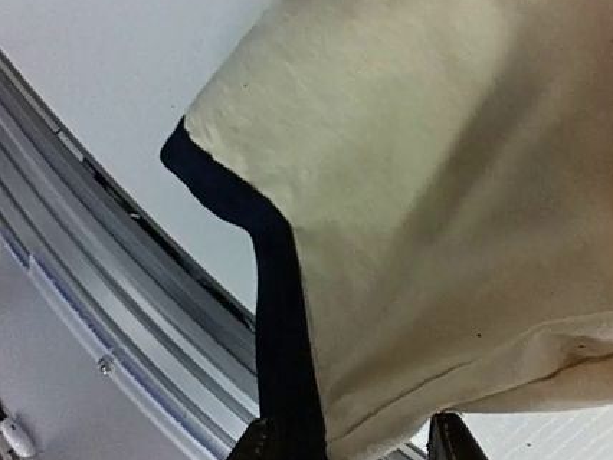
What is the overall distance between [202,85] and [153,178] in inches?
2.12

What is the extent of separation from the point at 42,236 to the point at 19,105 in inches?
3.11

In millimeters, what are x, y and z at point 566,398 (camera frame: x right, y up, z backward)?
(70, -48, -118)

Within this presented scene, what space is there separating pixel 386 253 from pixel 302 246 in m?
0.03

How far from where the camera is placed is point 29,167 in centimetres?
25.6

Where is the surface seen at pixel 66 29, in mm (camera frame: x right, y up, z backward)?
(-121, 96, -212)

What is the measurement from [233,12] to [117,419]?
263 millimetres

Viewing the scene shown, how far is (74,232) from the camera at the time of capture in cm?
24.4

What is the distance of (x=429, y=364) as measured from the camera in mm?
133

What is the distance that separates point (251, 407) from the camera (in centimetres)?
20.6

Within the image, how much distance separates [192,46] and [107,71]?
5.8cm

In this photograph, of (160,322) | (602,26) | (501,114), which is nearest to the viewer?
(602,26)

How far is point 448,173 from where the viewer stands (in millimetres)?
129

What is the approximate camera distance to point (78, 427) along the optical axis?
1.187 feet

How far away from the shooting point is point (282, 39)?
13.9cm

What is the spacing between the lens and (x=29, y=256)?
286 millimetres

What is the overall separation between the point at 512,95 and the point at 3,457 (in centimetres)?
79.9

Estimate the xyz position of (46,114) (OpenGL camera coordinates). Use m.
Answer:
(-0.146, 0.061, -0.246)

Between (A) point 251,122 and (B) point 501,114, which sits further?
(A) point 251,122

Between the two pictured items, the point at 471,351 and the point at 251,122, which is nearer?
the point at 471,351

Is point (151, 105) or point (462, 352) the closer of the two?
point (462, 352)

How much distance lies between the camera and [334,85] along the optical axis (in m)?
0.14

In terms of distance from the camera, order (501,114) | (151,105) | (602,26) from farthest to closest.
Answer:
(151,105), (501,114), (602,26)
